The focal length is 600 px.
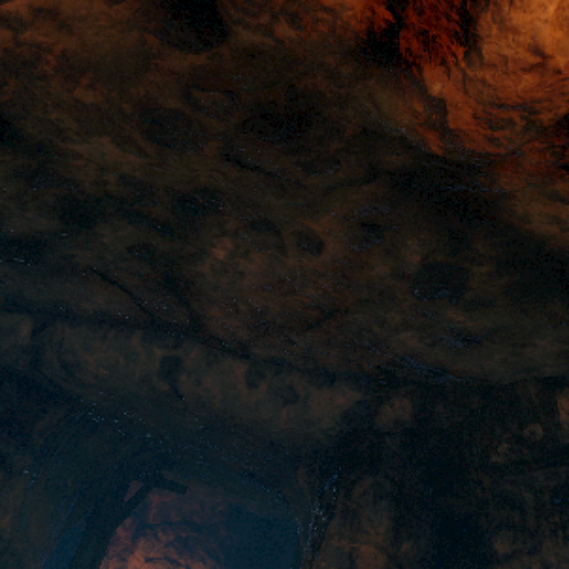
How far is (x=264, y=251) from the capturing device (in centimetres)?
598

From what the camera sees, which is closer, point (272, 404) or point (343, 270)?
point (343, 270)

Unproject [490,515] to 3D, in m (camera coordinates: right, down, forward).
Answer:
(2.61, 2.94, 7.28)

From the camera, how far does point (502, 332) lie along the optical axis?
5.93 meters

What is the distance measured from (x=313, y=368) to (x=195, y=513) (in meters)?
10.5

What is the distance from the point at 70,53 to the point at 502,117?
2.62 meters

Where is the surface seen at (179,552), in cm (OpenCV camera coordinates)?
(-283, 741, 1615)

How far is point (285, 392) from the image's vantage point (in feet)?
26.8

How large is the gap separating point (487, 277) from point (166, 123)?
2.95 metres

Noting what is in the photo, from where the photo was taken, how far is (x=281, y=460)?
999 centimetres

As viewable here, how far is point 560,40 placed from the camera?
2744 millimetres

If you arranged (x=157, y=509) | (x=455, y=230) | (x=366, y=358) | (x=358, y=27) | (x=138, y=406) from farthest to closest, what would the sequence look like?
(x=157, y=509) > (x=138, y=406) > (x=366, y=358) > (x=455, y=230) > (x=358, y=27)

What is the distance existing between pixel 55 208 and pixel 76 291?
2.22 metres

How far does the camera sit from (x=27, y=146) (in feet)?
16.4

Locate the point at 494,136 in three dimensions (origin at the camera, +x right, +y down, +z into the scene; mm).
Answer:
(1150, -788, 3293)

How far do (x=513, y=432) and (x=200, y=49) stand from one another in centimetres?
537

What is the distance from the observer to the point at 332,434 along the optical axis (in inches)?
319

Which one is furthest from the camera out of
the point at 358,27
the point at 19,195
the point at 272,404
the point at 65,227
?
the point at 272,404

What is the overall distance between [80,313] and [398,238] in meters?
5.14

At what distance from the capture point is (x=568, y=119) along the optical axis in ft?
11.3

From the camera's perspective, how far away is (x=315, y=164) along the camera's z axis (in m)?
4.49

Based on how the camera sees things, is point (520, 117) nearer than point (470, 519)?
Yes

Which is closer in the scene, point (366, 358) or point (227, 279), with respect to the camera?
point (227, 279)
